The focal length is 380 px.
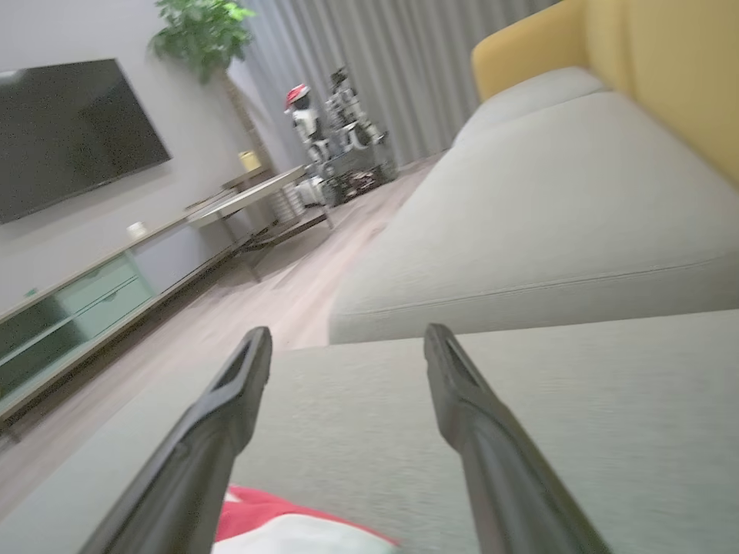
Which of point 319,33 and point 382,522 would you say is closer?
point 382,522

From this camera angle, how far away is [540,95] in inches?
65.62

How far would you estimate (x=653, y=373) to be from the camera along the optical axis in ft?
0.742

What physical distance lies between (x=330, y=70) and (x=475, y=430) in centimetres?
405.3

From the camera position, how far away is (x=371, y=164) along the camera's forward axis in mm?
3375

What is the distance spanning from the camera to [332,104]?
10.955ft

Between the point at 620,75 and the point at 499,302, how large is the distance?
4.259ft

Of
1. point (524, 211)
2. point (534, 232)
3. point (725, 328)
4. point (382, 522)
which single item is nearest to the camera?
point (382, 522)

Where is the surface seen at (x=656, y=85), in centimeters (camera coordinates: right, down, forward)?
(66.9, -44.8, 94.2)

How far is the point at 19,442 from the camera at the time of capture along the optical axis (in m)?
1.490

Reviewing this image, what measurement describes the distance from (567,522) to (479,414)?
23mm

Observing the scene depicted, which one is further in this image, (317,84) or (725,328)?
(317,84)

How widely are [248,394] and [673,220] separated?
49.6 centimetres

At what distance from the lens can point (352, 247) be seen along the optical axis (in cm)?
205.1

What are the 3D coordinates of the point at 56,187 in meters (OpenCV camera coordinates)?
(-1.758, -0.511, 2.016)

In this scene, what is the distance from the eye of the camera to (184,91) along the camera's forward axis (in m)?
3.090

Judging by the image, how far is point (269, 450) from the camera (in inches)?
11.13

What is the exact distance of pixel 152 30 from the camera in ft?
9.550

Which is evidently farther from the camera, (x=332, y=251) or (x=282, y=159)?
(x=282, y=159)

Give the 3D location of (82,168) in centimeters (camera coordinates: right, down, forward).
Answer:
(-171.4, -65.7, 217.1)

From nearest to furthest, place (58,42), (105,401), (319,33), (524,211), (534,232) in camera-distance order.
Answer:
(534,232) → (524,211) → (105,401) → (58,42) → (319,33)

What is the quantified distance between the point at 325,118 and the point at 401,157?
811 millimetres

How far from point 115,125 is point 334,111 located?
1.701 metres
